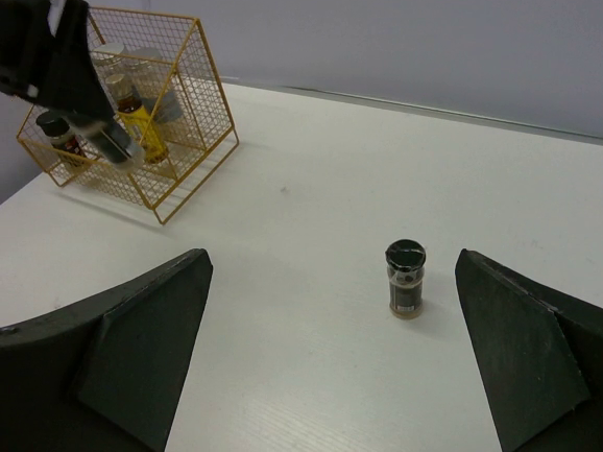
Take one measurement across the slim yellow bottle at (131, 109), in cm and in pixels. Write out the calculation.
Actual span ≈ 15.6 cm
Edge pixels: (113, 75), (159, 161)
Span in pixels = √((159 − 113)² + (161 − 75)²) = 98 px
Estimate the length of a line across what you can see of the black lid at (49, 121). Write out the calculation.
Actual span ≈ 4.3 cm
Edge pixels: (42, 112), (61, 135)
Span in pixels = √((61 − 42)² + (135 − 112)²) = 30 px
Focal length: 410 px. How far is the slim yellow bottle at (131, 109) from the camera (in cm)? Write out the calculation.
Depth = focal length × actual span / span in pixels = 410 × 15.6 / 98 = 65.3 cm
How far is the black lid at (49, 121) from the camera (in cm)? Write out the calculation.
Depth = focal length × actual span / span in pixels = 410 × 4.3 / 30 = 58.8 cm
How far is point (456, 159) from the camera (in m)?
0.67
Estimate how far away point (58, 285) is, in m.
0.58
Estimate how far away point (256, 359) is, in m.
0.47
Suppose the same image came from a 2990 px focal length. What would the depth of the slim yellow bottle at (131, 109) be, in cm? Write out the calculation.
Depth = focal length × actual span / span in pixels = 2990 × 15.6 / 98 = 476.0 cm
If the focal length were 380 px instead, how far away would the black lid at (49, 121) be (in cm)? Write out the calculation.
Depth = focal length × actual span / span in pixels = 380 × 4.3 / 30 = 54.5 cm
